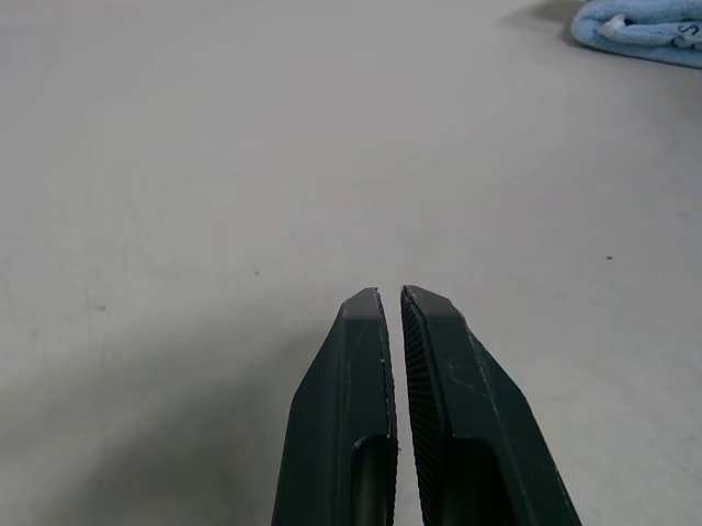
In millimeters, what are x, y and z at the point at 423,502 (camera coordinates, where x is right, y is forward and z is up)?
(12, 73, -41)

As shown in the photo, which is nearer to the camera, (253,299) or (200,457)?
(200,457)

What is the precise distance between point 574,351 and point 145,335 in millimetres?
133

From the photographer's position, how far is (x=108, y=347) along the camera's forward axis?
0.431 ft

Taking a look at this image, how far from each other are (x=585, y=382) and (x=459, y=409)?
0.270 ft

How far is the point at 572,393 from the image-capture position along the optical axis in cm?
12.1

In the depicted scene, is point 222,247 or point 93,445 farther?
point 222,247

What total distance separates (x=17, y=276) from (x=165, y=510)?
10.8 centimetres

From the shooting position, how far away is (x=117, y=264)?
15.7 centimetres

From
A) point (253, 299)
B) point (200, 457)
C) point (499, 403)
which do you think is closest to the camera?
point (499, 403)

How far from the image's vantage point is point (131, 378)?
0.404 feet

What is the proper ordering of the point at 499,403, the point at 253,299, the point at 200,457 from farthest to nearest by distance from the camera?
the point at 253,299, the point at 200,457, the point at 499,403

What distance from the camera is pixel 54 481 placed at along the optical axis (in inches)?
4.03

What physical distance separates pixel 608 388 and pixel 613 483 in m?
0.027

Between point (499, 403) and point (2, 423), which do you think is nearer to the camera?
point (499, 403)

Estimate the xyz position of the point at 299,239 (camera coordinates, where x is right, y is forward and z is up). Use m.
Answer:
(-0.020, 0.167, 0.010)

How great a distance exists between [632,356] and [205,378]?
128mm

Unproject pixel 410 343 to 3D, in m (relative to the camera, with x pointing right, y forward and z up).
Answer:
(0.012, 0.084, -0.015)

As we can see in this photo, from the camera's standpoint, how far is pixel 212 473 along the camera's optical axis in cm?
10.3

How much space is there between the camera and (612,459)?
10.9cm

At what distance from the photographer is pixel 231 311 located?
0.141m

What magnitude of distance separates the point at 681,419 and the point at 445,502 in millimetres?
94

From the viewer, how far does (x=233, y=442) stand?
0.356 ft
